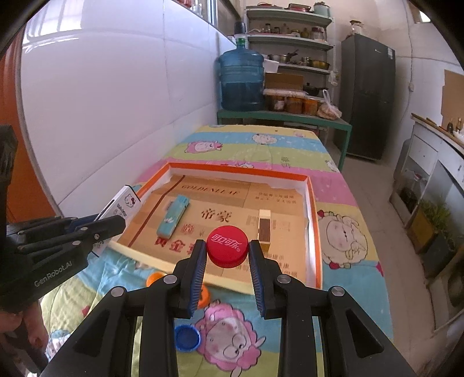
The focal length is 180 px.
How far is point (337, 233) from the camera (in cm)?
24.6
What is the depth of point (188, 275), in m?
0.082
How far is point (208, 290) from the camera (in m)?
0.189
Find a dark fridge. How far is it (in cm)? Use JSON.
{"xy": [358, 105], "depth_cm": 132.6}
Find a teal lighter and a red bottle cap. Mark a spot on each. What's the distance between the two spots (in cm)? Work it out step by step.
Teal lighter: at (176, 210), depth: about 27.8 cm
Red bottle cap: at (228, 242), depth: about 12.0 cm
Offset in the image plane: about 8.4 cm
Depth offset = 27.8 - 12.0 = 15.8 cm
Straight-line distance = sqrt(offset in the image plane^2 + depth offset^2) = sqrt(8.4^2 + 15.8^2) = 17.9 cm
